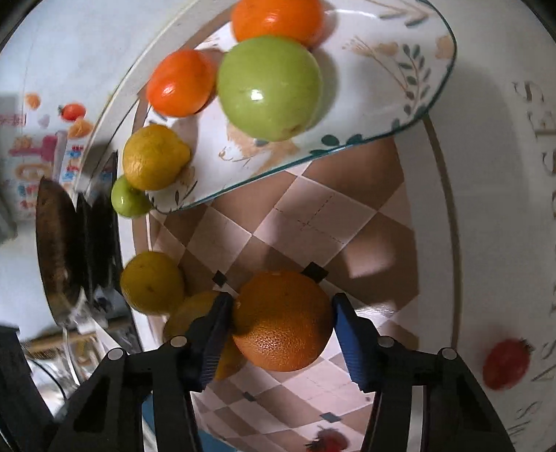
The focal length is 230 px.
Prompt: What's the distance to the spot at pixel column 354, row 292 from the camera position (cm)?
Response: 11.8

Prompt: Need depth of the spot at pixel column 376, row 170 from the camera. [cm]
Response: 11.0

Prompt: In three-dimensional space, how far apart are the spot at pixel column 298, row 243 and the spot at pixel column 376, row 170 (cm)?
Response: 6.3

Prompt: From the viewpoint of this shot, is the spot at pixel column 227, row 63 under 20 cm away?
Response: yes

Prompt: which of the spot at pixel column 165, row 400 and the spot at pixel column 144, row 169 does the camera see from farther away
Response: spot at pixel column 144, row 169

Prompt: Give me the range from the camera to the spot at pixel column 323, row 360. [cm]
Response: 12.8

